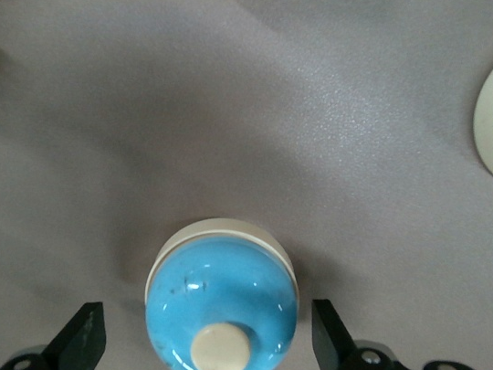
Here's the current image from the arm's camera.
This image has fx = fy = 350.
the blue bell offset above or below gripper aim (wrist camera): up by 2.2 cm
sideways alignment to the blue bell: right by 0.6 cm
